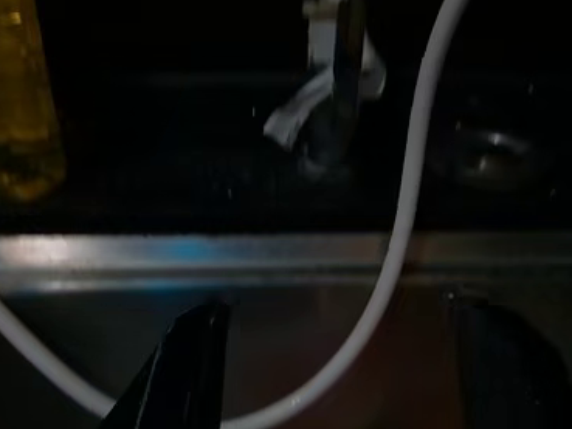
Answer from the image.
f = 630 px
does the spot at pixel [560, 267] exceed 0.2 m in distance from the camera Yes.
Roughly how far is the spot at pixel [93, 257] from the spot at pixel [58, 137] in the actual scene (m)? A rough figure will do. 0.08
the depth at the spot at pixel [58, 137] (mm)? 367
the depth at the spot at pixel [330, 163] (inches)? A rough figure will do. 15
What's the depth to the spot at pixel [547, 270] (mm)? 348
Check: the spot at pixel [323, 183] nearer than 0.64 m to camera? Yes.
